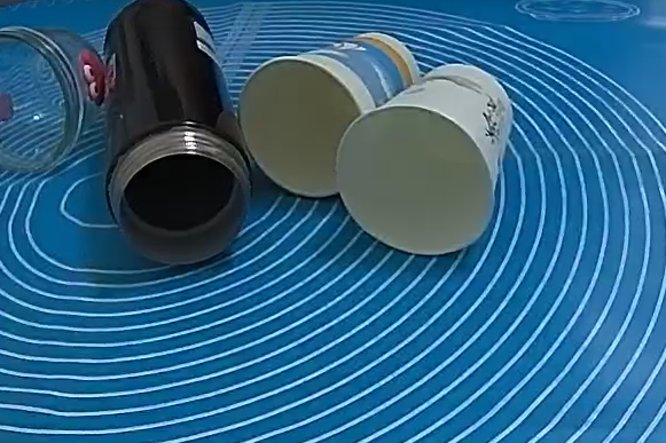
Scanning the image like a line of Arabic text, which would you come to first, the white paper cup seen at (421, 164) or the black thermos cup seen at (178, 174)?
The white paper cup.
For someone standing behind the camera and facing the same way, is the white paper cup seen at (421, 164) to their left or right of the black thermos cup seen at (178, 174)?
Right.
